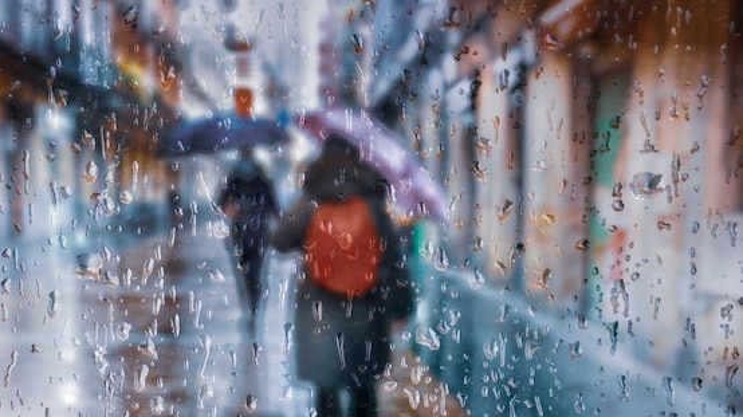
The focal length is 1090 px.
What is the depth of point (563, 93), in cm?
491.2
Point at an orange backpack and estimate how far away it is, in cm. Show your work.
Location: (344, 247)
Edge pixels: (339, 200), (348, 295)
Size in pixels = √((348 - 339)² + (295 - 200)²) = 95 px
Physical size ≈ 43.5 cm
Distance from the camera = focal length · physical size / size in pixels = 1090 · 43.5 / 95 = 499.1 cm
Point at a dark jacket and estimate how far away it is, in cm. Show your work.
Location: (326, 313)
Edge pixels: (339, 149), (345, 385)
Size in pixels = √((345 - 339)² + (385 - 149)²) = 236 px
Physical size ≈ 107.8 cm
Distance from the camera = focal length · physical size / size in pixels = 1090 · 107.8 / 236 = 497.9 cm
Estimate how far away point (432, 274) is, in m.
4.957
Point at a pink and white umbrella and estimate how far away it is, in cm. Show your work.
Location: (382, 158)
Edge pixels: (321, 109), (445, 211)
Size in pixels = √((445 - 321)² + (211 - 109)²) = 161 px
Physical size ≈ 73.1 cm
Distance from the camera = focal length · physical size / size in pixels = 1090 · 73.1 / 161 = 494.9 cm
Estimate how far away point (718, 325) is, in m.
4.985
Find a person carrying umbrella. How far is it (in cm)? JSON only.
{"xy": [345, 311], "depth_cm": 497.4}
